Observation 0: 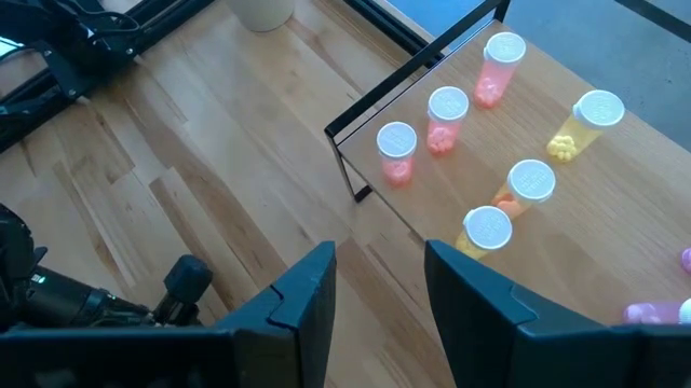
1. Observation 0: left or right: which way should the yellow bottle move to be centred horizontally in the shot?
left
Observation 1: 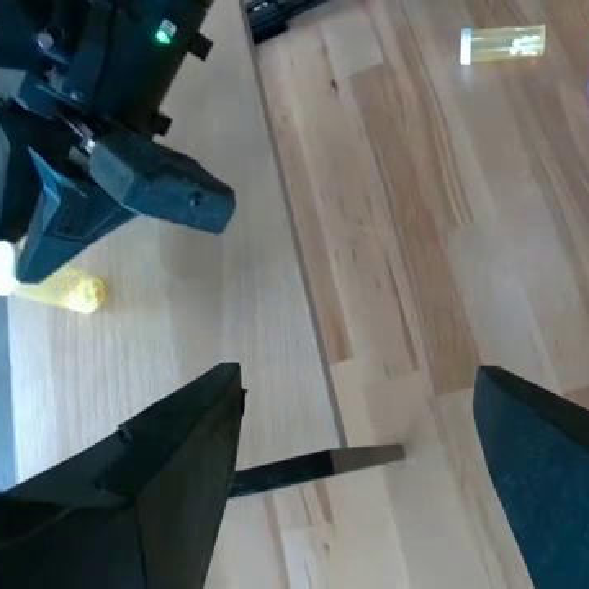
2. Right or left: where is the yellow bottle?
left
